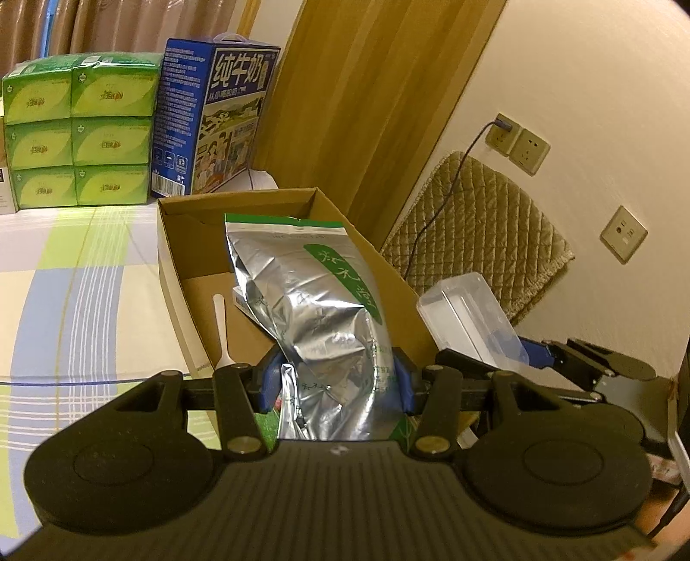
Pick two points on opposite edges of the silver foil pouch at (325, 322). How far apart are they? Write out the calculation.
True span ≈ 4.9 cm
Endpoints: (272, 335), (381, 309)
Span in pixels = √((381 − 272)² + (335 − 309)²) = 112 px
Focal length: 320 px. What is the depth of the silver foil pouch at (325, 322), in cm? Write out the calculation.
Distance from the camera = focal length × true span / span in pixels = 320 × 4.9 / 112 = 14.0 cm
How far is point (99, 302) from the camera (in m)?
0.31
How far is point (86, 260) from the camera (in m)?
0.34
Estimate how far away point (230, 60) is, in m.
0.37
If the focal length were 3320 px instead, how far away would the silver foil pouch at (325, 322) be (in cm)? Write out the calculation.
Distance from the camera = focal length × true span / span in pixels = 3320 × 4.9 / 112 = 145.3 cm
